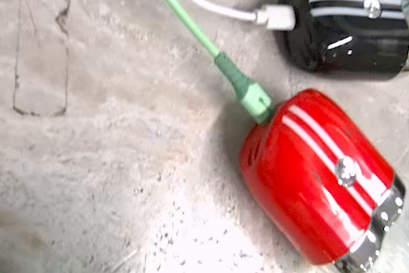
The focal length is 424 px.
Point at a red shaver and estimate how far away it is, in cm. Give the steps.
Position in the image: (315, 176)
Edge pixels: (268, 120), (380, 249)
Span in pixels = √((380 − 268)² + (249 − 120)²) = 171 px
Actual span ≈ 6.6 cm
Distance = focal length × actual span ÷ span in pixels = 424 × 6.6 ÷ 171 = 16.4 cm
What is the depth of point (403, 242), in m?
0.220
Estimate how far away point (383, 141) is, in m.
0.228
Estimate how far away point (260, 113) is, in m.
0.176
